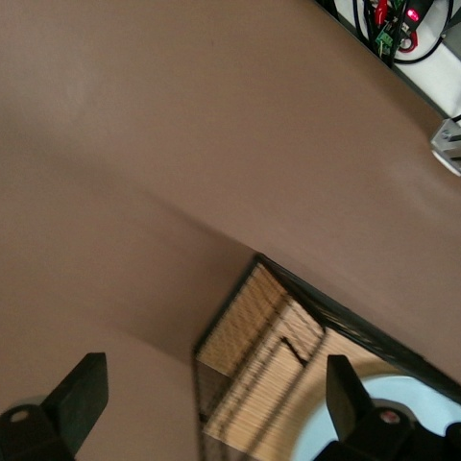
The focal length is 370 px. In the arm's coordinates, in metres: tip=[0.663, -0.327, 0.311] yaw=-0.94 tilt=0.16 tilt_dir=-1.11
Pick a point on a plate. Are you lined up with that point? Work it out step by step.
Plate: at (391, 397)
Going straight down, the gripper lands at: (194, 256)
Offset right in the image ≈ 0.178 m
Offset up in the image ≈ -0.117 m
Image right, in the arm's axes = (cos(yaw), sin(yaw)) = (cos(-0.94), sin(-0.94)) = (0.590, -0.808)
Image up, in the arm's axes = (-sin(yaw), cos(yaw)) = (0.808, 0.590)
Move = offset right * image right + offset up * image up = 0.178 * (0.590, -0.808) + (-0.117) * (0.808, 0.590) = (0.010, -0.213) m
Target = tip + move = (0.663, -0.327) + (0.010, -0.213) = (0.673, -0.540) m
Length of the move = sqrt(0.010^2 + (-0.213)^2) = 0.213 m
Lined up (within 0.02 m)? 0.213 >= 0.02, so no
